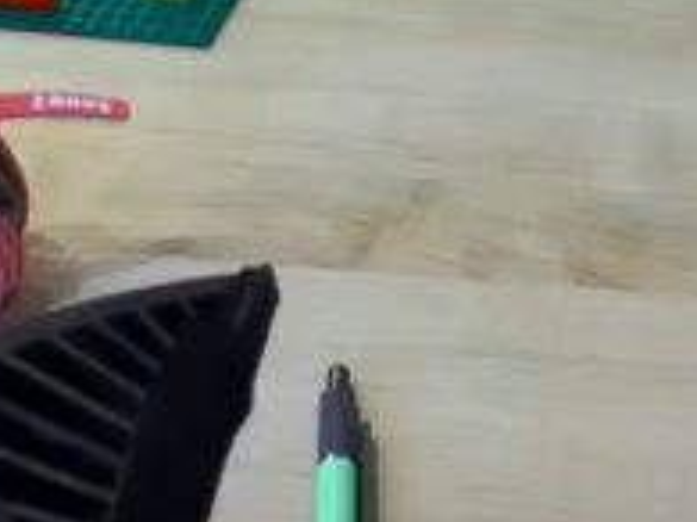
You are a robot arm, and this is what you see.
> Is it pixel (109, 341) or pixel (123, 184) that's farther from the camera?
Pixel (123, 184).
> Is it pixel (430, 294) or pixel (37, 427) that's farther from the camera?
Pixel (430, 294).
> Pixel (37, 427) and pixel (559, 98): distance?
34.3 centimetres.
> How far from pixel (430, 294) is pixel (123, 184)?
11.7 centimetres.
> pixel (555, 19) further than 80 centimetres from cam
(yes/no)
No.
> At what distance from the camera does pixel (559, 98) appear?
46.6 centimetres.
